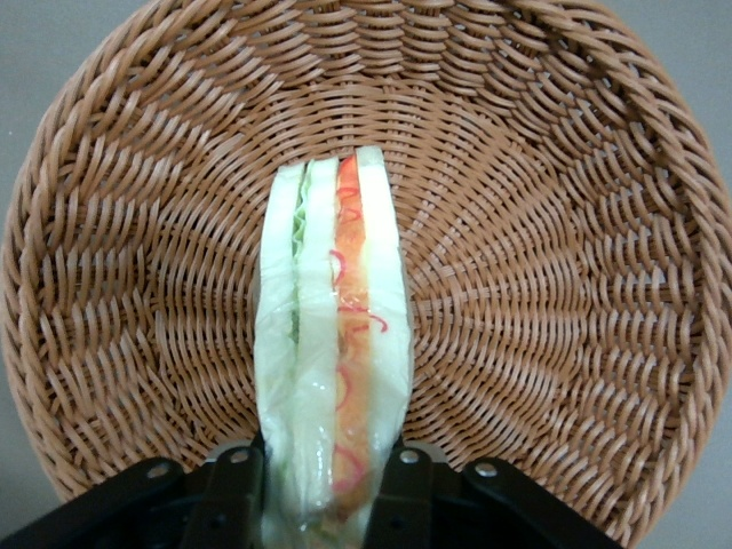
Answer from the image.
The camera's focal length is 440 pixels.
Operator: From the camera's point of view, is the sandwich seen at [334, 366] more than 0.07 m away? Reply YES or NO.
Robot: YES.
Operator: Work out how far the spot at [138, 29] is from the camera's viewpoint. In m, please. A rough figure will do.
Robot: 0.16 m, roughly.
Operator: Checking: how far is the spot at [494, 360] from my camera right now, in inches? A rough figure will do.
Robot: Maybe 9 in.
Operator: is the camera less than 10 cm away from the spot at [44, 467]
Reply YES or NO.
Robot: NO.
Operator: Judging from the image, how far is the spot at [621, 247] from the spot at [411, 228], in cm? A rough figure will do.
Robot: I get 10 cm.
